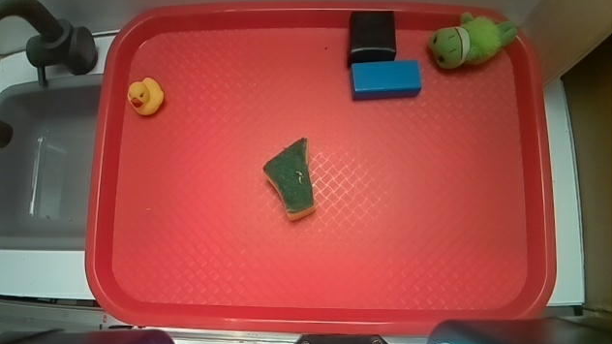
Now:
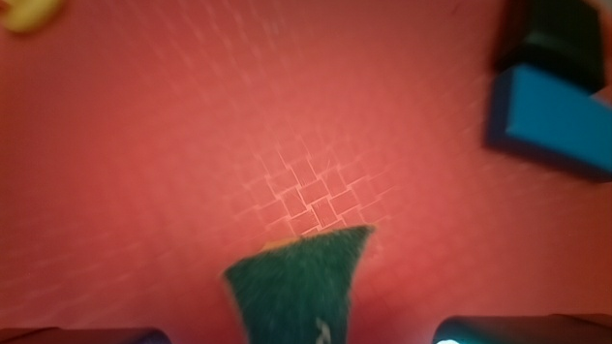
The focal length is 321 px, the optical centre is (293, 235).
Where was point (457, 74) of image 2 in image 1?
[333, 75]
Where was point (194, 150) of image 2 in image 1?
[236, 139]
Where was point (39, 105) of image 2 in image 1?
[170, 141]
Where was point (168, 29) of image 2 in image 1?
[212, 97]
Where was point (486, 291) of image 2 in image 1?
[371, 158]
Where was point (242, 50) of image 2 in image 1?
[244, 96]
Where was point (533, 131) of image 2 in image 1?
[366, 87]
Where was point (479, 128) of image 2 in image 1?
[349, 94]
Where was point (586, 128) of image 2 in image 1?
[392, 76]
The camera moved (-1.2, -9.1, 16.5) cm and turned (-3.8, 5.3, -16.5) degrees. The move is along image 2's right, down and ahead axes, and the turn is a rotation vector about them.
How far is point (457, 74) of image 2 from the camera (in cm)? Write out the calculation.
Same point in image 1: (333, 75)
Lens distortion: too large to triangulate
Estimated depth ≈ 12.5 cm
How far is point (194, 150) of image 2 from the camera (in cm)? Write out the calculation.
Same point in image 1: (236, 139)
Lens distortion: small
Corrected for the turn = (236, 139) rotated by (3.8, -5.3, 16.5) degrees = (238, 96)
Disparity in y = 96 − 150 = -54 px
Pixels from centre = 96 − 235 = -139 px
Depth = (focal length × move down − pixels from centre × move ahead) ÷ disparity = (321 × (-9.1) − (-139) × 16.5) ÷ (-54) = (-2921.1 − (-2293.5)) ÷ (-54) = -627.6 ÷ (-54) = 11.6 cm
